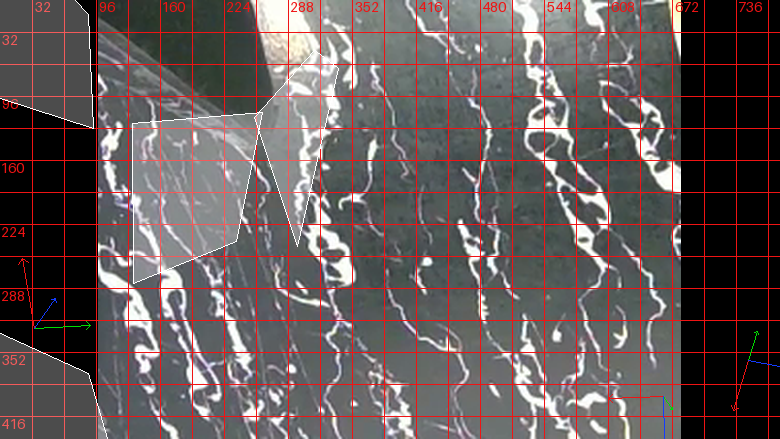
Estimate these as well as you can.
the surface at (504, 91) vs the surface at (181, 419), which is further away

The surface at (181, 419).

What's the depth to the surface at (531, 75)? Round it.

17 inches.

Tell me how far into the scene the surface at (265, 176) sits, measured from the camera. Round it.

20 inches.

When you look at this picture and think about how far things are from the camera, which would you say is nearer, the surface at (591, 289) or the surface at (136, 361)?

The surface at (591, 289).

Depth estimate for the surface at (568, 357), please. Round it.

19 inches.

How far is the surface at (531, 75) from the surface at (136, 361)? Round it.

14 inches.

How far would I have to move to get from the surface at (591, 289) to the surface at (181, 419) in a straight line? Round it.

13 inches.

